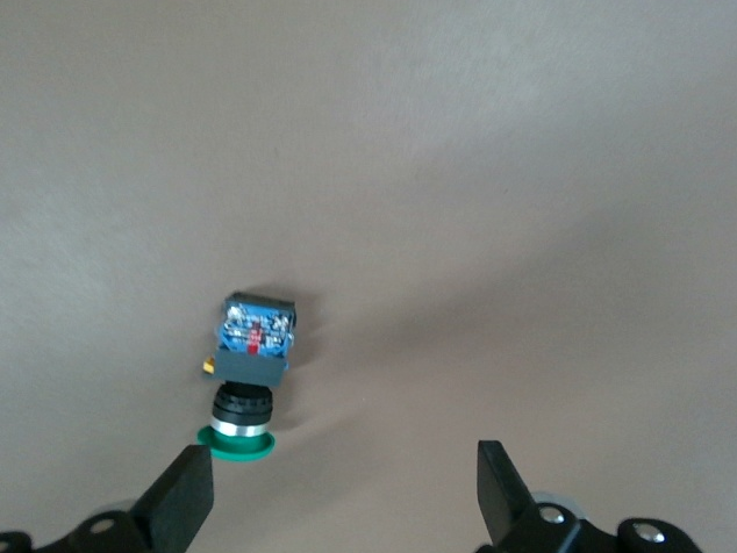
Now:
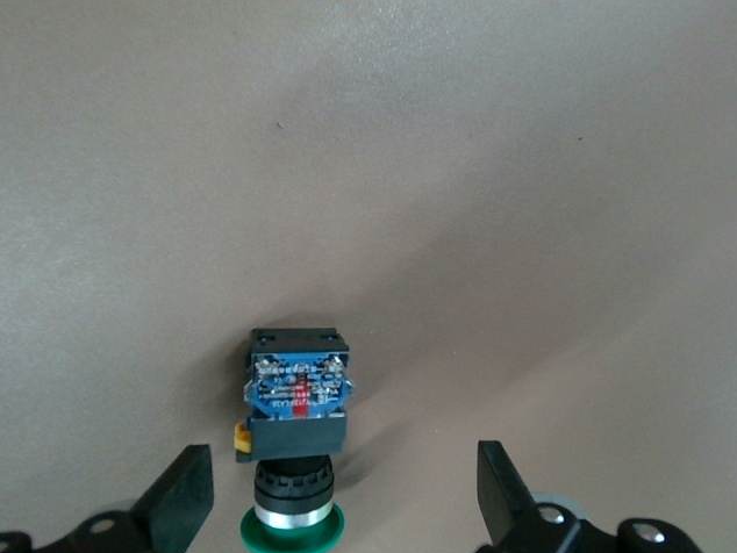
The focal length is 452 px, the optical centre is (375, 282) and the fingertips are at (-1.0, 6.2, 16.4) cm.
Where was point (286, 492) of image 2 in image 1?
[233, 407]
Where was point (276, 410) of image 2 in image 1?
[235, 345]
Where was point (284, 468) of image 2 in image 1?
[235, 391]
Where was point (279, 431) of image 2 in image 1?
[235, 361]
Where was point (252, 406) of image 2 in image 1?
[219, 339]
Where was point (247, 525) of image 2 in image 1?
[203, 431]
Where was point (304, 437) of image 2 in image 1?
[253, 370]
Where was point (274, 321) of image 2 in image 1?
[250, 287]
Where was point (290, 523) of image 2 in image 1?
[232, 431]
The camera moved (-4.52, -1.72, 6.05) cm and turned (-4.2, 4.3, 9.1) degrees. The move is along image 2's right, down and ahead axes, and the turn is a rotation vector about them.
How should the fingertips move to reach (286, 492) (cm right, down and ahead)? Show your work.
In image 1: (233, 407)
Lens distortion: small
With the camera's turn undone = (233, 407) rotated by (4.2, -4.3, -9.1) degrees = (217, 398)
Parallax in y = 398 - 492 = -94 px
Pixels from centre = 398 - 282 = 116 px
Depth = (focal length × move down - pixels from centre × move ahead) / parallax = (452 × (-1.72) - 116 × 6.05) / (-94) = (-777.44 - 701.8) / (-94) = -1479.24 / (-94) = 15.7 cm
Right of the camera = (x - centre x) × depth / focal length = (286 - 375) × 15.7 / 452 = -3.1 cm
Down from the camera = (y - centre y) × depth / focal length = (492 - 282) × 15.7 / 452 = 7.3 cm
Offset = (right, down, depth) - fingertips = (-3.1, 7.3, 15.7) - (-1.0, 6.2, 16.4) = (-2.1, 1.1, -0.7) cm
Would closing now pinch that exact spot? maybe
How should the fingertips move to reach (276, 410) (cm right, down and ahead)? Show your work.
In image 1: (235, 345)
Lens distortion: small
With the camera's turn undone = (235, 345) rotated by (4.2, -4.3, -9.1) degrees = (208, 337)
Parallax in y = 337 - 410 = -73 px
Pixels from centre = 337 - 282 = 55 px
Depth = (focal length × move down - pixels from centre × move ahead) / parallax = (452 × (-1.72) - 55 × 6.05) / (-73) = (-777.44 - 332.75) / (-73) = -1110.19 / (-73) = 15.2 cm
Right of the camera = (x - centre x) × depth / focal length = (276 - 375) × 15.2 / 452 = -3.3 cm
Down from the camera = (y - centre y) × depth / focal length = (410 - 282) × 15.2 / 452 = 4.3 cm
Offset = (right, down, depth) - fingertips = (-3.3, 4.3, 15.2) - (-1.0, 6.2, 16.4) = (-2.3, -1.9, -1.2) cm
Would closing now pinch that exact spot? no
